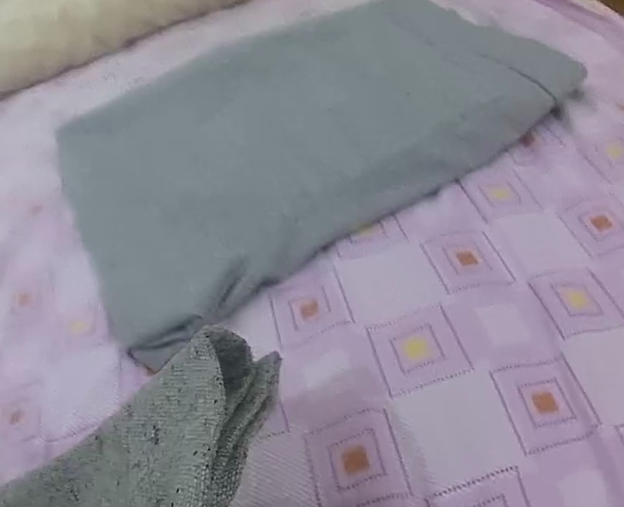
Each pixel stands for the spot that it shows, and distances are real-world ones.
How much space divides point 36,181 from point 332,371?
282 millimetres

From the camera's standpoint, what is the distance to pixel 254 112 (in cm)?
37.4

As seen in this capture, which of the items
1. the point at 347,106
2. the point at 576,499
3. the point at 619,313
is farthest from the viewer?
the point at 347,106

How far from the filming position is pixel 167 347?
26.9 centimetres

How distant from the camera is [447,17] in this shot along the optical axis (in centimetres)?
41.0

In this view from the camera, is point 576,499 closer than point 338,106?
Yes

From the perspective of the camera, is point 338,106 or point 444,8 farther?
point 444,8

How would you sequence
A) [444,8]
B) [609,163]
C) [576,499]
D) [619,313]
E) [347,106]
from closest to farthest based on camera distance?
[576,499]
[619,313]
[609,163]
[347,106]
[444,8]

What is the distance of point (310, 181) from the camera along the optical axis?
31.7 cm

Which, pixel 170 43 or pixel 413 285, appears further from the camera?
pixel 170 43

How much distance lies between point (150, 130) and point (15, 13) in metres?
0.327

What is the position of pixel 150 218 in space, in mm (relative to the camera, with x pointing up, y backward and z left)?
(20, -327, 84)

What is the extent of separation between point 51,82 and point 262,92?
281 mm

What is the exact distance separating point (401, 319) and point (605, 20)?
310 mm

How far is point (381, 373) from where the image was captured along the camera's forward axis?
9.29 inches

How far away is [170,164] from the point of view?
1.174 feet

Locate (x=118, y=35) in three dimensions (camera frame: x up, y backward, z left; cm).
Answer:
(21.2, -55.4, 17.0)

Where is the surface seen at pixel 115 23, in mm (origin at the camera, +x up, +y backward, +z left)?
(224, -551, 172)

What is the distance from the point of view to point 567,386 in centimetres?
21.5

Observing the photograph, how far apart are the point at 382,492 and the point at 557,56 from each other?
285 millimetres

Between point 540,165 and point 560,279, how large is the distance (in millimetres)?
77

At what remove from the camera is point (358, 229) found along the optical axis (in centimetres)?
29.6

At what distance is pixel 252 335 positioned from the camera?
0.866 feet
